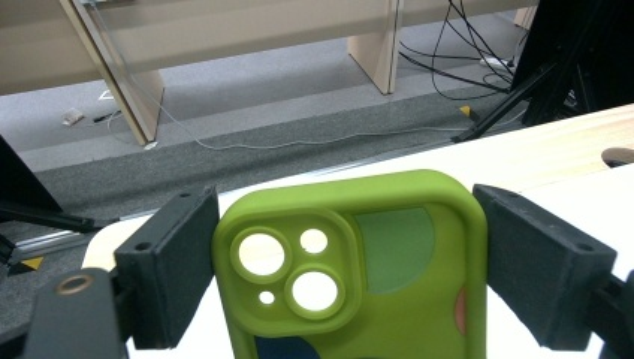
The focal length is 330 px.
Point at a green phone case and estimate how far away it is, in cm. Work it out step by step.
Location: (349, 258)
Edge pixels: (214, 264), (485, 264)
Span in pixels = 485 - 214 = 271 px
Real span ~ 7.4 cm
Depth = focal length * real span / span in pixels = 330 * 7.4 / 271 = 9.0 cm
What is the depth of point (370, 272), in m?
0.090
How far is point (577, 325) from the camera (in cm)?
6.8
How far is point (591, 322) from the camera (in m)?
0.066
